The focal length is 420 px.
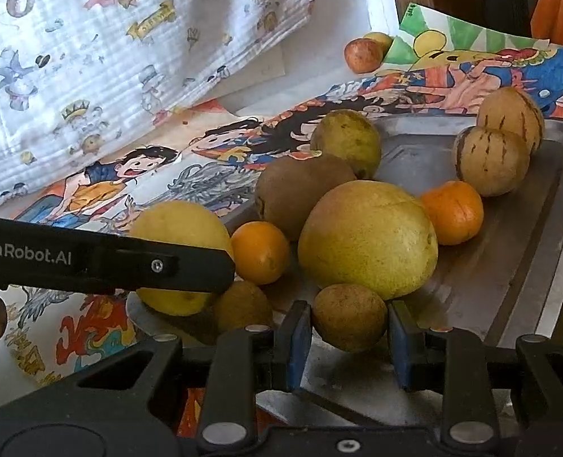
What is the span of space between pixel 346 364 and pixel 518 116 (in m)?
0.202

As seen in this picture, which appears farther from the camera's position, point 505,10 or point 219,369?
point 505,10

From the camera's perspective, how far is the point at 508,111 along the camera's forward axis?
0.806 ft

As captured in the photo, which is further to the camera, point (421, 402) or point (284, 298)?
point (284, 298)

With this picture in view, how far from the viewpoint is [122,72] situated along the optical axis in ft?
1.507

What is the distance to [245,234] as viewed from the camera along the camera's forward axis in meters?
0.218

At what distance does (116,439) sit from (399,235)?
0.428ft

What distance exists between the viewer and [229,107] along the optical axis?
1.956 ft

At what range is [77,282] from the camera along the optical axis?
131 millimetres

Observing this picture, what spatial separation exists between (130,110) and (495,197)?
1.393ft

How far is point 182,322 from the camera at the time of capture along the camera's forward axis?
199 millimetres

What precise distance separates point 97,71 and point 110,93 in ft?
0.104

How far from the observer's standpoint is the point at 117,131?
48.1 centimetres

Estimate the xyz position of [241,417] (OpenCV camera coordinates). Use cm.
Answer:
(-0.7, 3.0, 6.3)

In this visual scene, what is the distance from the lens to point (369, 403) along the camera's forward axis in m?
0.141

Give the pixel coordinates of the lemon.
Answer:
(177, 228)

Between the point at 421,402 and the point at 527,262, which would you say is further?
the point at 527,262

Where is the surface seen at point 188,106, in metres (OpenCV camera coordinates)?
(-0.128, -0.160, 0.538)
